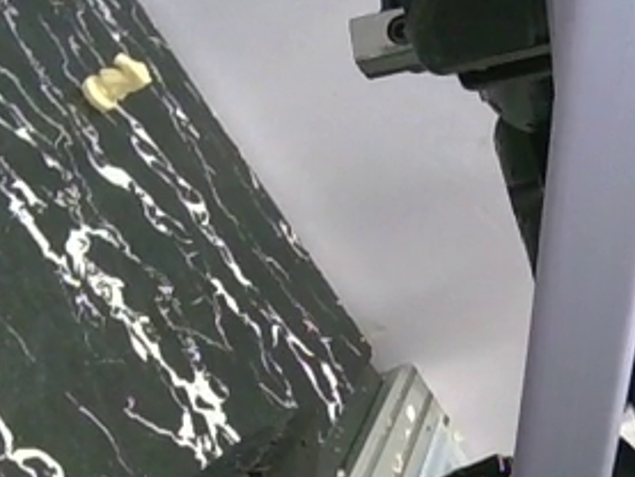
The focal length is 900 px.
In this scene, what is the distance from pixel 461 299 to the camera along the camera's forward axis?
0.790 metres

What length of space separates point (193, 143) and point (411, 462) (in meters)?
0.313

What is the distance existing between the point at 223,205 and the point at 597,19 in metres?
0.631

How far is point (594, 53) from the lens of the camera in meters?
0.083

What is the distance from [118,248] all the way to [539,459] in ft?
1.602

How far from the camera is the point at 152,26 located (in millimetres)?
757

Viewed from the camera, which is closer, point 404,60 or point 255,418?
point 404,60

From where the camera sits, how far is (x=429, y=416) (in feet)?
2.698

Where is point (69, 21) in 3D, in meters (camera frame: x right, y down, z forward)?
(-0.166, -0.146, 0.657)

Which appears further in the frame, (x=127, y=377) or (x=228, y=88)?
(x=228, y=88)

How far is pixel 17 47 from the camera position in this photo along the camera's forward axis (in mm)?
590

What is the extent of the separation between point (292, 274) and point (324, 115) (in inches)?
5.30

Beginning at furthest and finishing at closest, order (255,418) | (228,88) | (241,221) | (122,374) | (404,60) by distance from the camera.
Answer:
(228,88)
(241,221)
(255,418)
(122,374)
(404,60)

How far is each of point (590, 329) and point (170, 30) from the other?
28.26 inches

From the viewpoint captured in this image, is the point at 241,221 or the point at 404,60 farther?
the point at 241,221

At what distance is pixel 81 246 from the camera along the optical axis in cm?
54.2

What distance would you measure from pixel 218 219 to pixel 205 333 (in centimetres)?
11.8

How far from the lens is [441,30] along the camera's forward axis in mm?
143

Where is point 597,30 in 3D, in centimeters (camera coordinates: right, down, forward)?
(2.6, -1.9, 8.2)

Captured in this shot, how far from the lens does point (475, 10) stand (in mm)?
138

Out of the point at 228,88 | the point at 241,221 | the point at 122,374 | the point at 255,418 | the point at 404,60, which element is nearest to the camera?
the point at 404,60

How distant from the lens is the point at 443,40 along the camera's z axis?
0.479ft

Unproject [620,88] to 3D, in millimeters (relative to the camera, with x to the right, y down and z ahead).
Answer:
(29, -14, 83)
